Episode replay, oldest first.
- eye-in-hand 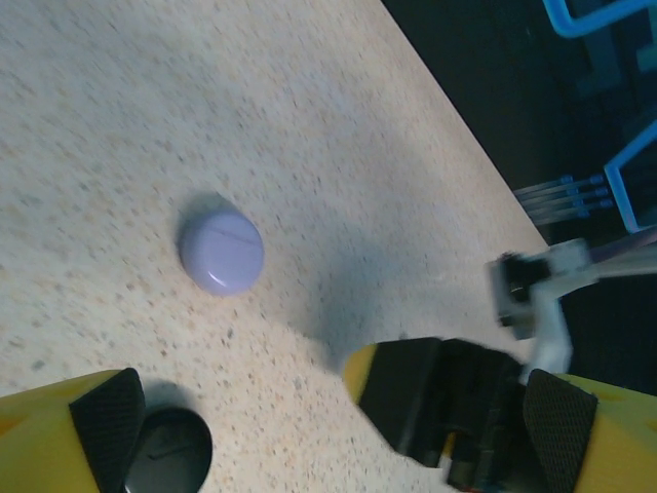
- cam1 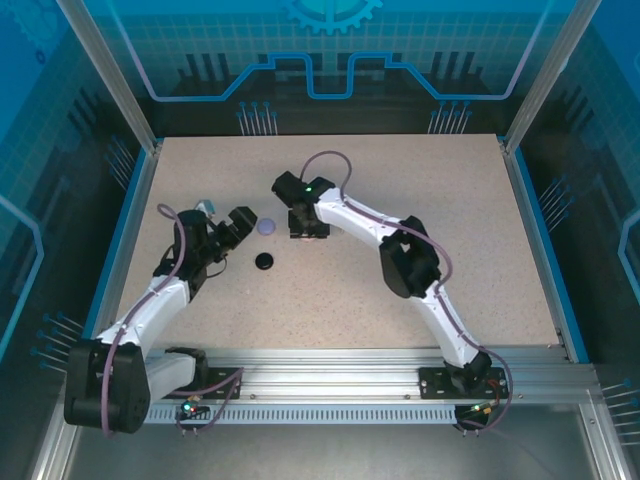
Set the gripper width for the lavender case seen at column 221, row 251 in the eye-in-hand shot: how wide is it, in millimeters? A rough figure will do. 48 millimeters
